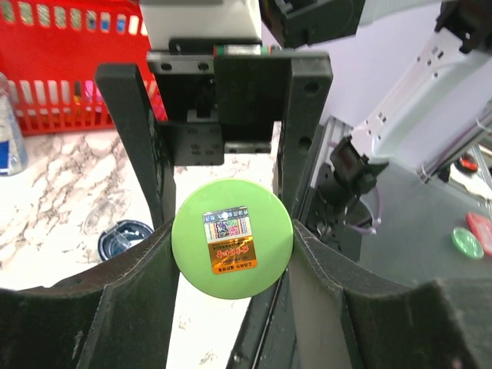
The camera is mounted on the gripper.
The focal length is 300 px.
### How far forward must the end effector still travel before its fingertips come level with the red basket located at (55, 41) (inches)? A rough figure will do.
11 inches

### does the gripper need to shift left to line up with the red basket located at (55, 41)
yes

